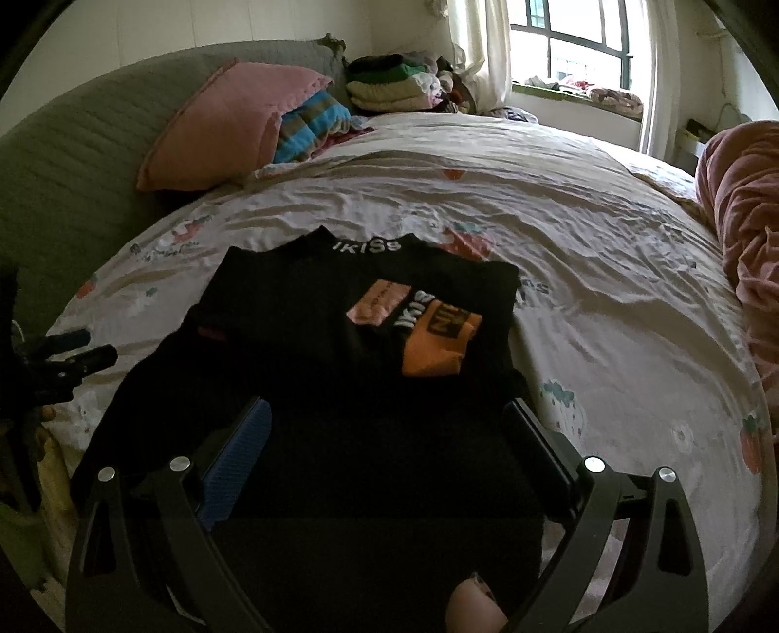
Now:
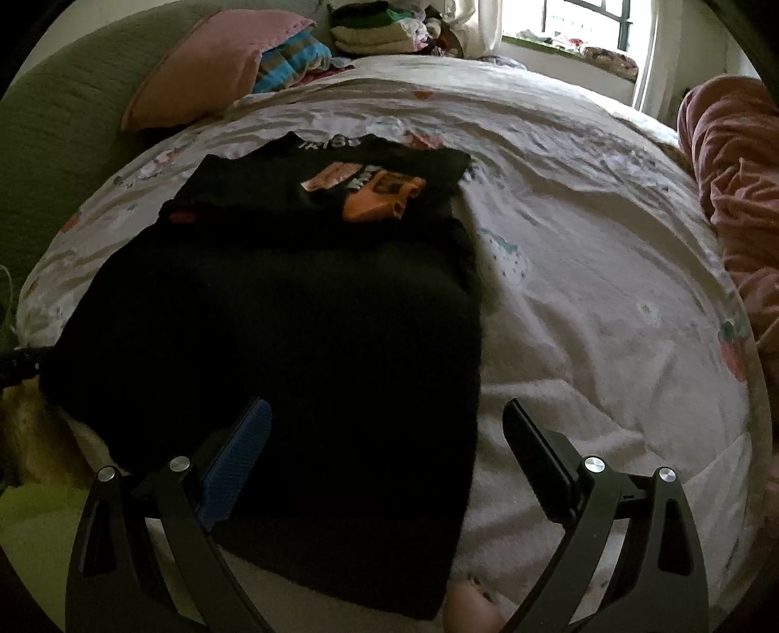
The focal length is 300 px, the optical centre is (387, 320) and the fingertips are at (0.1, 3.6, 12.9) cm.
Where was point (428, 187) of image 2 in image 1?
[484, 323]
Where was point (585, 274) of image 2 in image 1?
[630, 410]
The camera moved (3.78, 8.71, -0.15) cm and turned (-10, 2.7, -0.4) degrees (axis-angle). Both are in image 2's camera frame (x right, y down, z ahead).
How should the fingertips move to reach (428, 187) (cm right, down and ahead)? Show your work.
In image 1: (484, 323)
Lens distortion: too large to triangulate
Depth ≈ 26.9 cm
Right of the camera ≈ 4.0 cm
Down from the camera ≈ -12.8 cm
Offset = (right, down, depth) - fingertips = (4.0, -12.8, 26.9) - (0.1, 3.6, 12.9) = (3.9, -16.4, 14.0) cm
Between the fingers? no
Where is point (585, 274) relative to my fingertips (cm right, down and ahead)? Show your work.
In image 1: (630, 410)
Lens distortion: too large to triangulate
Depth ≈ 21.0 cm
Right of the camera ≈ 16.7 cm
Down from the camera ≈ -3.8 cm
Offset = (right, down, depth) - fingertips = (16.7, -3.8, 21.0) - (0.1, 3.6, 12.9) = (16.6, -7.4, 8.1) cm
Between the fingers? no
